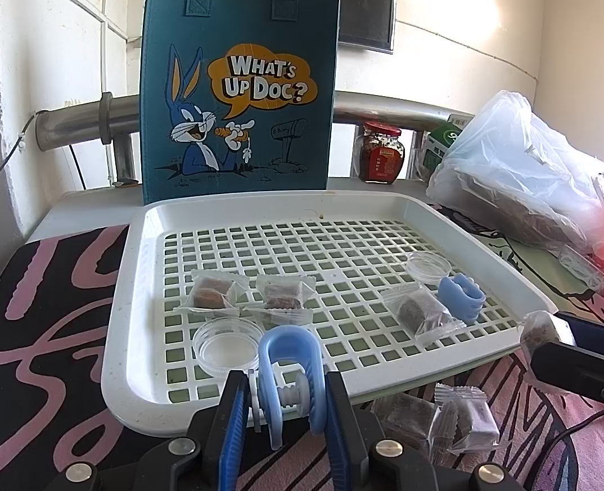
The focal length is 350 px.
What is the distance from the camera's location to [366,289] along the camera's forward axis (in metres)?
0.26

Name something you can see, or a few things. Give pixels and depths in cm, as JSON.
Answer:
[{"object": "white grid tray", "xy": [144, 392], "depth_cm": 13.8}, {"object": "light blue U-shaped clip", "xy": [287, 353], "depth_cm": 12.0}]

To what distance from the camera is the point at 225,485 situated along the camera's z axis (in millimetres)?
64

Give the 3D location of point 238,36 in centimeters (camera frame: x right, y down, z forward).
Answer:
(-7.6, -27.4, 38.5)

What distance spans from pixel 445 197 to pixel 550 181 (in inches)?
6.77

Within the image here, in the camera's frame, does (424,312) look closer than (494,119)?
Yes

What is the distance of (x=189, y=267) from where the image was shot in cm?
26.7

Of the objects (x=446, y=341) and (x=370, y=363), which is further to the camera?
(x=446, y=341)

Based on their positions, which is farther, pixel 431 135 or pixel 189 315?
pixel 431 135

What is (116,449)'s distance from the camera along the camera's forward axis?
0.429 ft

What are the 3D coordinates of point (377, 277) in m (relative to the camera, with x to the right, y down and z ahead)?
(0.062, 0.025, 0.279)

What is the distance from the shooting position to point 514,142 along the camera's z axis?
401 millimetres

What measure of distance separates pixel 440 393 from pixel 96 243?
1.057 feet

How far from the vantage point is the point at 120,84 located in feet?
3.52

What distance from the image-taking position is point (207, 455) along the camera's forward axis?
0.225 ft

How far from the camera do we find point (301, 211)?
36.5cm

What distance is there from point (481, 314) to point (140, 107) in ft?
1.38

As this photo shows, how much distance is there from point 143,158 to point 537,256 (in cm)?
52.2
